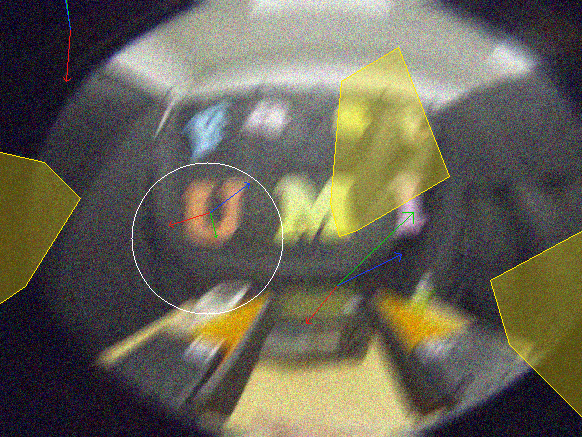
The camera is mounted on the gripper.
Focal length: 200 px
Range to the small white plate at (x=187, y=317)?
57.1 cm
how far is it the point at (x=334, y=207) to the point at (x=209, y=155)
74.4 cm
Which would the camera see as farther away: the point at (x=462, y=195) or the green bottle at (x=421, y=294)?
The point at (x=462, y=195)
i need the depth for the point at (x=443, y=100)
101.9 cm
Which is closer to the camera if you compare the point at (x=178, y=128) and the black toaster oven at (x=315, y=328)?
The black toaster oven at (x=315, y=328)
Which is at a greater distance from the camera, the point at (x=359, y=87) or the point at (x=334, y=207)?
The point at (x=359, y=87)
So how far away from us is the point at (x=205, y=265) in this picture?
84.2 cm
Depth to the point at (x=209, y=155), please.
99.0 cm
